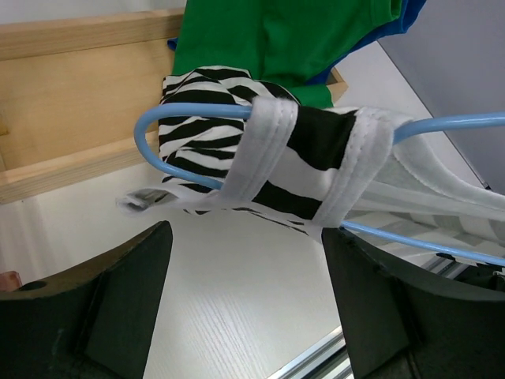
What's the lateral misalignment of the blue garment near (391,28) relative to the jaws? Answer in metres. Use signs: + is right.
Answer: 0.188
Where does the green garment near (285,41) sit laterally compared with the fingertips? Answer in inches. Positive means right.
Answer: 1.9
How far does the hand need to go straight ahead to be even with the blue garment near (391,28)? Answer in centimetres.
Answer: 36.0
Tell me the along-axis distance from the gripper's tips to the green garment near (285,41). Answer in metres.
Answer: 0.409
